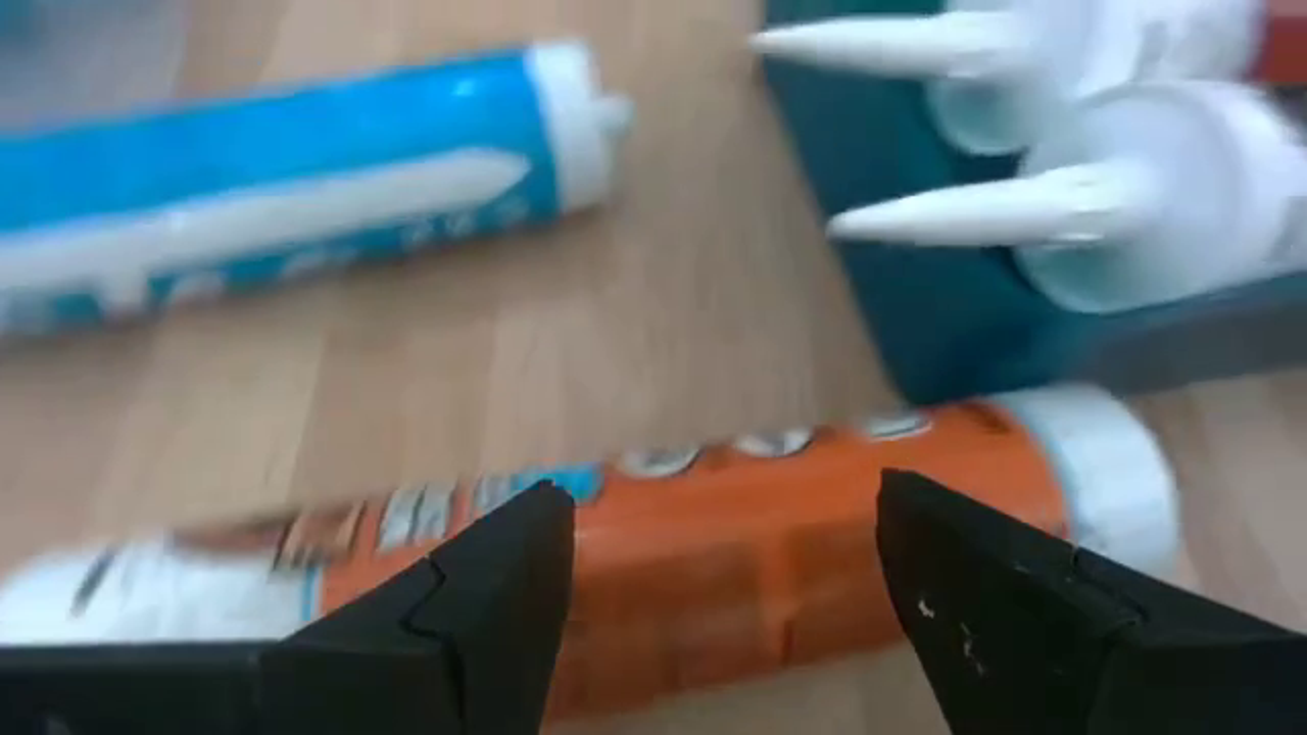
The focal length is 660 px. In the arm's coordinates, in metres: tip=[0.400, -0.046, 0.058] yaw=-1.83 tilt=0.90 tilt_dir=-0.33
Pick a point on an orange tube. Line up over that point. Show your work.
Orange tube: at (695, 542)
Going straight down, the gripper lands at: (703, 526)
Offset right in the image: about -0.001 m
Offset up in the image: about -0.002 m
Image right, in the arm's axes = (cos(yaw), sin(yaw)) = (cos(-1.83), sin(-1.83)) = (-0.256, -0.967)
Image up, in the arm's axes = (-sin(yaw), cos(yaw)) = (0.967, -0.256)
Move = offset right * image right + offset up * image up = -0.001 * (-0.256, -0.967) + (-0.002) * (0.967, -0.256) = (-0.002, 0.001) m
Goal = tip + move = (0.400, -0.046) + (-0.002, 0.001) = (0.398, -0.045) m
Length of the move = sqrt((-0.002)^2 + 0.001^2) = 0.002 m
Lined up before the move (within 0.02 m)? 0.002 < 0.02, so yes
